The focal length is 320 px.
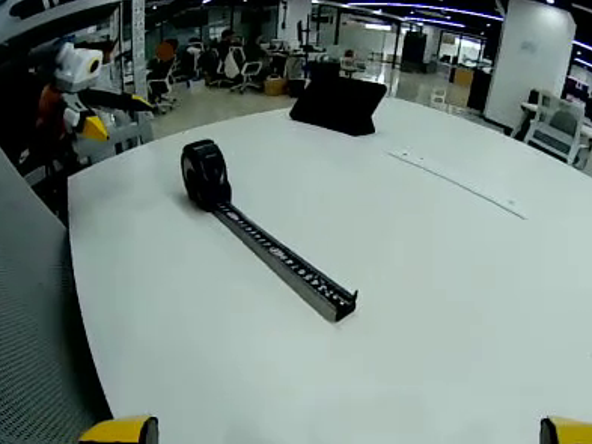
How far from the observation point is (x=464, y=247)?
0.361 meters

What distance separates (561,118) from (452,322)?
9.584 feet

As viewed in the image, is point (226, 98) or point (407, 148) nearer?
point (407, 148)

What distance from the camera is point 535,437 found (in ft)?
0.508

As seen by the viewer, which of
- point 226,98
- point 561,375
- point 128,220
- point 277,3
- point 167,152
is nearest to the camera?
point 561,375

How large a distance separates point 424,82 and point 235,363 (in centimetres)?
638.8

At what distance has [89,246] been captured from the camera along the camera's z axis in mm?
382

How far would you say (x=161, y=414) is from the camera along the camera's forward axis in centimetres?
19.5

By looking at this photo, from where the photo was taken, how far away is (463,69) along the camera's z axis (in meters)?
5.172

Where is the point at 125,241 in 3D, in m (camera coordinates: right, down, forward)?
(-0.228, 0.017, 0.384)

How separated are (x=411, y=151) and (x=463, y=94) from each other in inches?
234.98

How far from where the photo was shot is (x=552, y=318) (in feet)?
0.841

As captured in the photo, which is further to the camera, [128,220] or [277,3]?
[277,3]

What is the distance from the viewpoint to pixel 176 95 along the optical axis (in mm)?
4852

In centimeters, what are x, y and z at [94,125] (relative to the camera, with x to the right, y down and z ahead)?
(-27.7, -14.1, 36.1)

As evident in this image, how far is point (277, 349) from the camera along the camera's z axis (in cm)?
24.7

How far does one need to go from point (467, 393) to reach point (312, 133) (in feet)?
2.080

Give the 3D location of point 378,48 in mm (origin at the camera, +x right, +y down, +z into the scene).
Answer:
(1499, -3541, 5601)

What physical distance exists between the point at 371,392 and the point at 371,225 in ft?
0.755

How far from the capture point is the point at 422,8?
5.238 meters

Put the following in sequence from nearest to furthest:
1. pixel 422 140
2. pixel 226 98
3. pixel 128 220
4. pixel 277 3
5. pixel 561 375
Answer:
1. pixel 561 375
2. pixel 128 220
3. pixel 422 140
4. pixel 226 98
5. pixel 277 3

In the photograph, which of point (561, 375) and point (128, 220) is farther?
point (128, 220)

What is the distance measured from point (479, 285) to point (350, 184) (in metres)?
0.257
